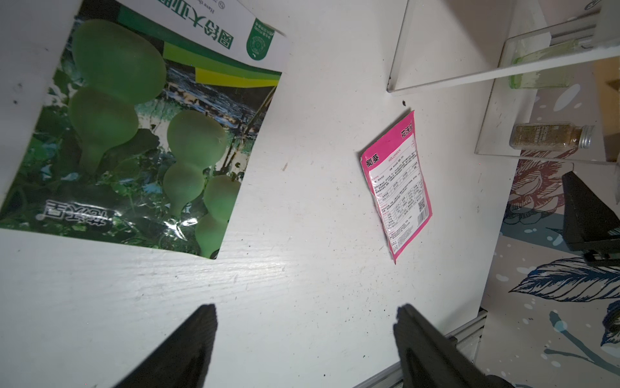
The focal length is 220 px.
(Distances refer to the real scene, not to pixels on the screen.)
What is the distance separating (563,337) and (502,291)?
0.427 feet

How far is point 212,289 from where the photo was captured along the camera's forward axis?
0.184 meters

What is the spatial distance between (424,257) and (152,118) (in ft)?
1.360

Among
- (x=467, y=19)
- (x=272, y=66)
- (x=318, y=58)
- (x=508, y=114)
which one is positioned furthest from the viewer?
(x=508, y=114)

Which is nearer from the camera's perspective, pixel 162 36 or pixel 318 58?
pixel 162 36

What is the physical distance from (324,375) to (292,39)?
36.3 centimetres

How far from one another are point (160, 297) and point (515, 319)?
33.80 inches

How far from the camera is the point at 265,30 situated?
0.560 feet

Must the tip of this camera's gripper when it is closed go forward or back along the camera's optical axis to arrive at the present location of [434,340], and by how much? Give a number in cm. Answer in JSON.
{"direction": "back", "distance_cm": 2.4}

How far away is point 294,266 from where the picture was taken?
22.7 centimetres

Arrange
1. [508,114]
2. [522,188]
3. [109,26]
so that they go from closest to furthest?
[109,26], [508,114], [522,188]

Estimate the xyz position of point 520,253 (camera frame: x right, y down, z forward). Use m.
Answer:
(0.596, 0.165, 0.604)

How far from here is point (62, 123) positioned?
0.120 meters

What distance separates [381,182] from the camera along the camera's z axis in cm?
27.9

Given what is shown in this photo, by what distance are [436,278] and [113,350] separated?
18.55 inches

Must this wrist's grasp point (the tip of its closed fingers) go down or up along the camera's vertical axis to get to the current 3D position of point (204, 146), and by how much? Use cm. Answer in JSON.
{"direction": "up", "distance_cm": 8.0}

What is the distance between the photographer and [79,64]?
0.120 metres

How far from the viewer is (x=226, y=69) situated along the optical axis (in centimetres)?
16.0

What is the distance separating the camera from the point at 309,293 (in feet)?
0.805

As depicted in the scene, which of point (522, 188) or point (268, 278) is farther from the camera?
point (522, 188)

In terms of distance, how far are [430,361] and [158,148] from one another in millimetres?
176

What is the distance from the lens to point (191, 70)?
0.488 ft

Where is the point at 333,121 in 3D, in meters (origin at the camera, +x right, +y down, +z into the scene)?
(0.027, -0.065, 0.222)

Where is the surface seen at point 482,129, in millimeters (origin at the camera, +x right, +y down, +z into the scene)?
(335, -106, 412)

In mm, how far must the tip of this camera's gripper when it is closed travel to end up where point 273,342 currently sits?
172

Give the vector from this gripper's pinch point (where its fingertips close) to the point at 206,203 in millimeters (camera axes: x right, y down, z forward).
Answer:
(-77, -41, 72)

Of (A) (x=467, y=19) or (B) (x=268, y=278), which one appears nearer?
(B) (x=268, y=278)
